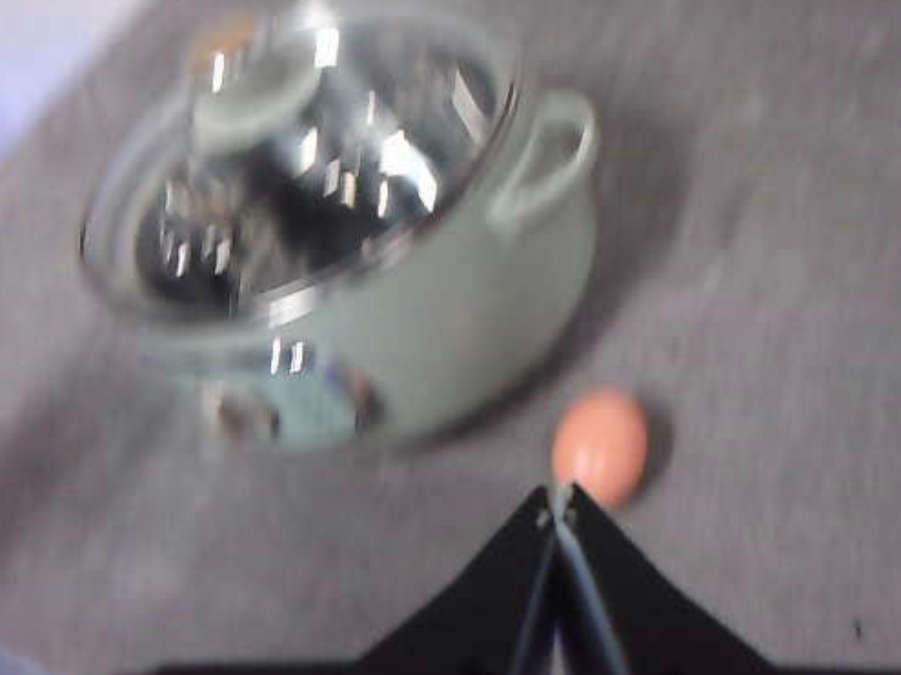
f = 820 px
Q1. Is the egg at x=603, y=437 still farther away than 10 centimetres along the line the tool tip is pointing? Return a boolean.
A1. True

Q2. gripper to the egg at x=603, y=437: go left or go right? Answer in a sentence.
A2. To grasp the egg at x=603, y=437, the jaws have to slide right.

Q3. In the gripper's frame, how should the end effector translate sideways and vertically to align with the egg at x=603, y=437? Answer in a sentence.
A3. The gripper should go 2.1 centimetres to the right and 10.0 centimetres down.

